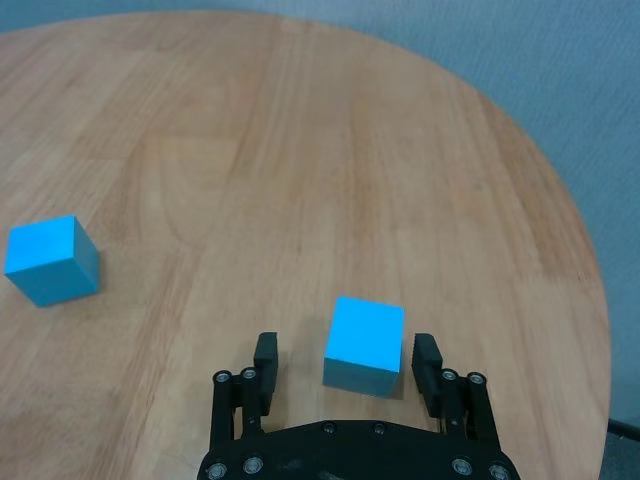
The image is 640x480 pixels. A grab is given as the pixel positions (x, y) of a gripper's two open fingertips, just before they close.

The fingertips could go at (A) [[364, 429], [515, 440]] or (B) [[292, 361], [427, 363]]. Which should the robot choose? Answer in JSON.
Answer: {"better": "B", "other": "misses"}

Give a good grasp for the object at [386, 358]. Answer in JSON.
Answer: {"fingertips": [[305, 342], [417, 367]]}

